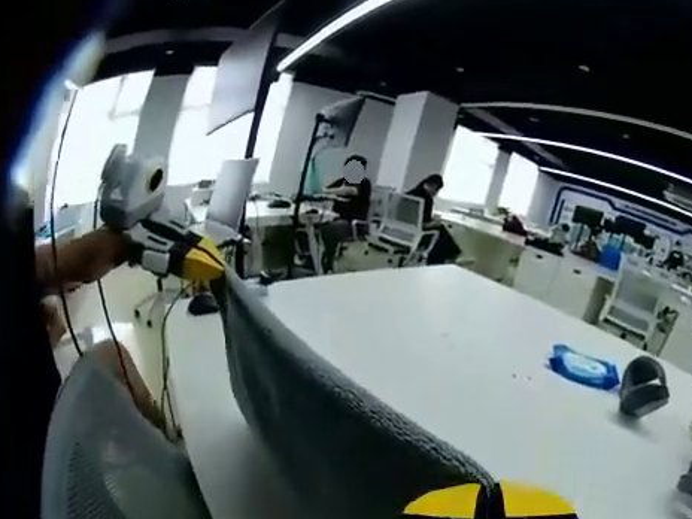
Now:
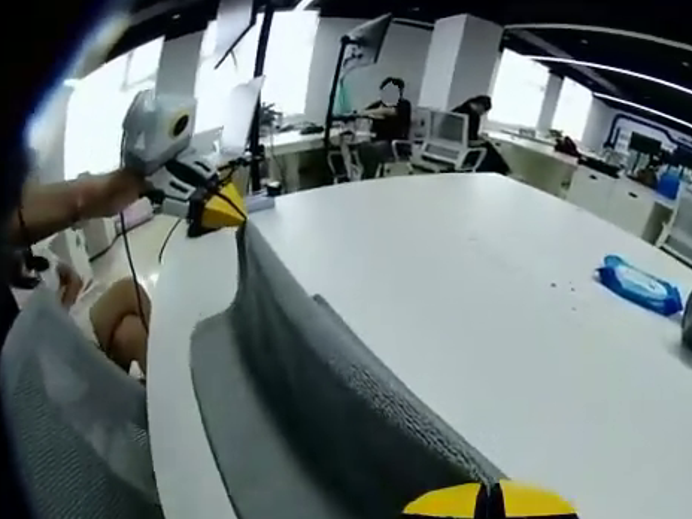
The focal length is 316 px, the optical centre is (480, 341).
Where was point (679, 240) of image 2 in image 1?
[622, 310]
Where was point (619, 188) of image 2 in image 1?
[564, 266]
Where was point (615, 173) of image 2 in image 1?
[559, 251]
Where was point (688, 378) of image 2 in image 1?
[625, 436]
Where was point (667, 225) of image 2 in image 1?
[610, 297]
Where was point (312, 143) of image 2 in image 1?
[280, 219]
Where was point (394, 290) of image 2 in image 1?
[394, 385]
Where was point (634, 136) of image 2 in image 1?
[578, 208]
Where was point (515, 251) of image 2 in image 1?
[480, 347]
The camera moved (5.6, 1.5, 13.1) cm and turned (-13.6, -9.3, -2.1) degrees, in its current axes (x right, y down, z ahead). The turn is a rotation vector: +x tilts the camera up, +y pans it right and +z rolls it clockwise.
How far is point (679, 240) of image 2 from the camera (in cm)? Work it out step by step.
Match in image 1: (622, 310)
Lens distortion: too large to triangulate
Depth by eye: about 211.0 cm
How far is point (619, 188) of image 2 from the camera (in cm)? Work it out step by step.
Match in image 1: (564, 266)
Lens distortion: too large to triangulate
Depth by eye: about 225.3 cm
